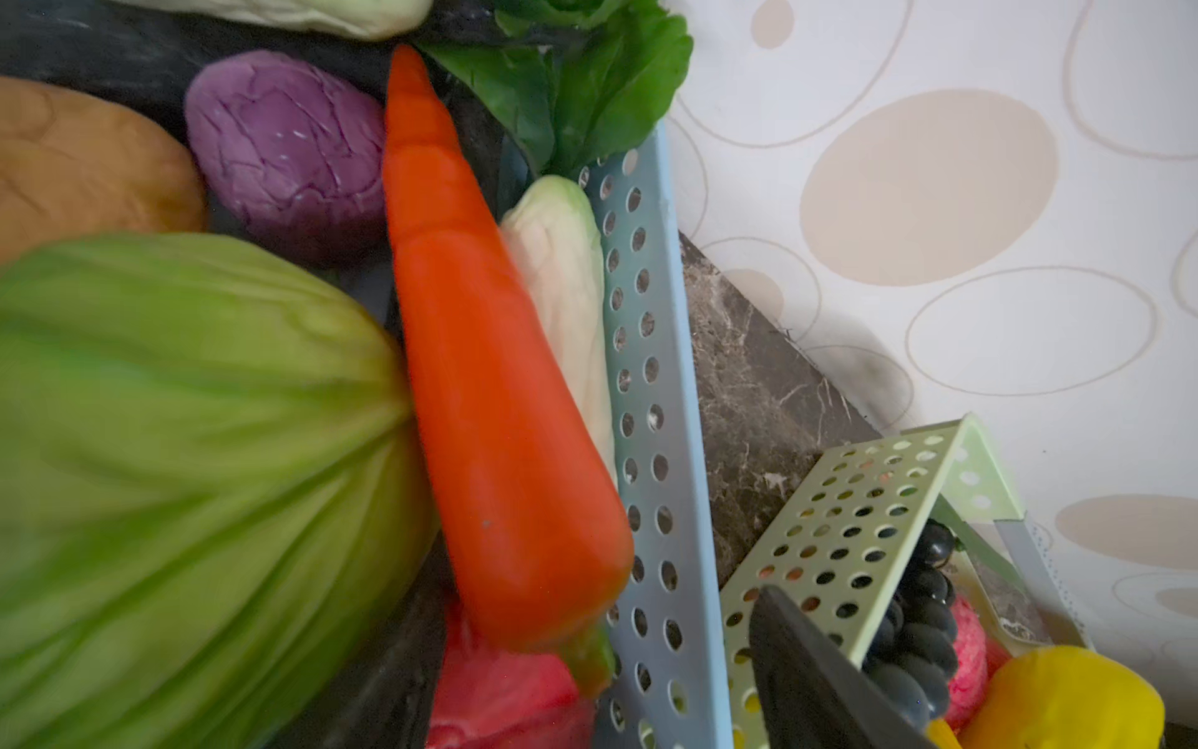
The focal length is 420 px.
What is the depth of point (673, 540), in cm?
12.5
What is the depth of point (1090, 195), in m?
0.187
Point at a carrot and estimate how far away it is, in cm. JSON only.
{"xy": [538, 537], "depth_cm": 8.3}
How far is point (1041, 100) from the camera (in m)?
0.172
